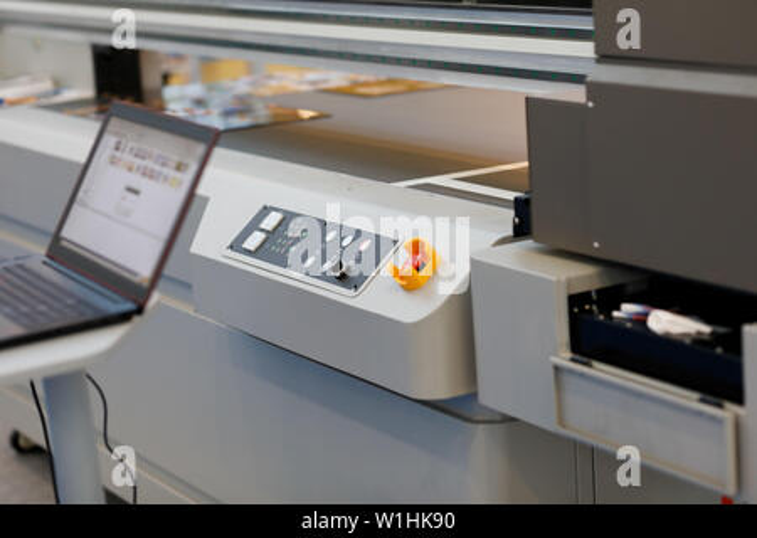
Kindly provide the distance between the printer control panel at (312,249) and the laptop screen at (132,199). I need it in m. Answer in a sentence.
Between the printer control panel at (312,249) and the laptop screen at (132,199), the distance is 0.43 m.

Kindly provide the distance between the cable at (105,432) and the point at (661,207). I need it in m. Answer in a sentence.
Between the cable at (105,432) and the point at (661,207), the distance is 0.95 m.

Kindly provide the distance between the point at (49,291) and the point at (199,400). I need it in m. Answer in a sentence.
Between the point at (49,291) and the point at (199,400), the distance is 0.89 m.

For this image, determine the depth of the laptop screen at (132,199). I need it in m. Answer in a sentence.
The laptop screen at (132,199) lies at roughly 2.31 m from the camera.

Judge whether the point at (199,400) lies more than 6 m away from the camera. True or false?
False.

